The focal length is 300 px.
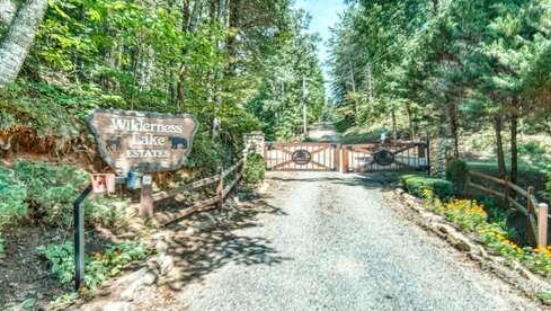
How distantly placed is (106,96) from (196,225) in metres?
2.83

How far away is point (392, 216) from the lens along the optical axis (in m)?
6.88

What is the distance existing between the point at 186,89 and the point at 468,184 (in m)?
8.83

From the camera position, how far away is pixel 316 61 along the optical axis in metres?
41.9

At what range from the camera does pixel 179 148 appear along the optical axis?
4.80 metres

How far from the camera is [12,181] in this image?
3776 millimetres

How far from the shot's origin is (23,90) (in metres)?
4.81

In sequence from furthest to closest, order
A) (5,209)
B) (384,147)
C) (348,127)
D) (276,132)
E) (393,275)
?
1. (348,127)
2. (276,132)
3. (384,147)
4. (393,275)
5. (5,209)

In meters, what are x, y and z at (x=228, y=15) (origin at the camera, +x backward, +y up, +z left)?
(-10.97, 4.90, 1.61)

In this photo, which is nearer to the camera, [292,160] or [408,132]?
[292,160]

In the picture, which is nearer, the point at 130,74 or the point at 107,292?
the point at 107,292

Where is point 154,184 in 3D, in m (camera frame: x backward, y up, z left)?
(-6.41, -0.60, 2.45)

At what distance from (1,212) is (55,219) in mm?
961

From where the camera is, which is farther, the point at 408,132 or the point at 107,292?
the point at 408,132

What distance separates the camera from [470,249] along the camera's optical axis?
4763 millimetres

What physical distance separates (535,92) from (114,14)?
9.49 m

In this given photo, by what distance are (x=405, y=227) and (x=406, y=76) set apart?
820 cm

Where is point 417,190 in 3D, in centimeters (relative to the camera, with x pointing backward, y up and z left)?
(-810, -99, -396)

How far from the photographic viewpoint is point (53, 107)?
16.2 ft

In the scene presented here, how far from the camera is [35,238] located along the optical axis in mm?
3768

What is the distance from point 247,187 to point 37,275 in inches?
271

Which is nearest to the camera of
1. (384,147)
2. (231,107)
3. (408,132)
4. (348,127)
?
(231,107)

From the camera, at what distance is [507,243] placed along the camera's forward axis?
4657 millimetres
